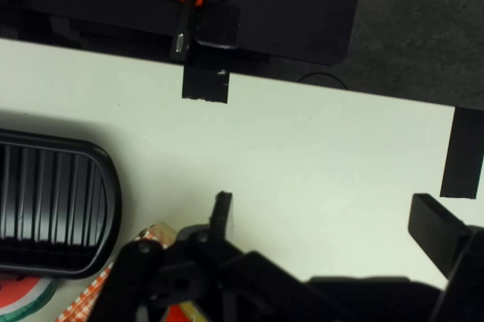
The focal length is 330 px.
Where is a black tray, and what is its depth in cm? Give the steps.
Location: (59, 196)
Edge pixels: (39, 276), (46, 135)
Span in pixels = √((46 − 39)² + (276 − 135)²) = 141 px
True span ≈ 15.0 cm
Distance = focal length × true span ÷ span in pixels = 330 × 15.0 ÷ 141 = 35.1 cm
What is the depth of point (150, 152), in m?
0.365
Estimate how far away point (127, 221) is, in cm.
37.5
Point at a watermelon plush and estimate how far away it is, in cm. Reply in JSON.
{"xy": [4, 293], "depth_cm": 33.6}
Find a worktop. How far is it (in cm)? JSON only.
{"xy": [308, 147], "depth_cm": 38.4}
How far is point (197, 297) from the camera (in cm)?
11.6
